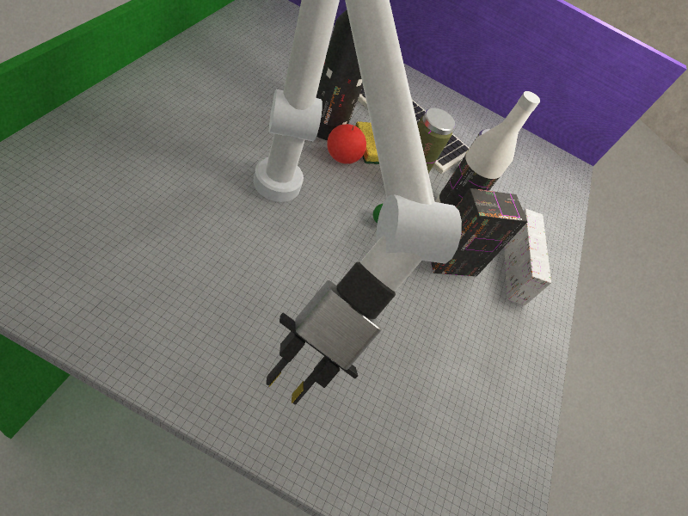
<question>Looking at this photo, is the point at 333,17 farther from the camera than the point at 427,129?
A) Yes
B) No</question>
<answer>B) No</answer>
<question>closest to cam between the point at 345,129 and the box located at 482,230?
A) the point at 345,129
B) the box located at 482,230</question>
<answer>B) the box located at 482,230</answer>
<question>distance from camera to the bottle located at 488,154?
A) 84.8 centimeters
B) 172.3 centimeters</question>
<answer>A) 84.8 centimeters</answer>
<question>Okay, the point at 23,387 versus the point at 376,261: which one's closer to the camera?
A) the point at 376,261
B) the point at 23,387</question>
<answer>A) the point at 376,261</answer>
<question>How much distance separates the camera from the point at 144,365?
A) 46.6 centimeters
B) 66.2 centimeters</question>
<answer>B) 66.2 centimeters</answer>
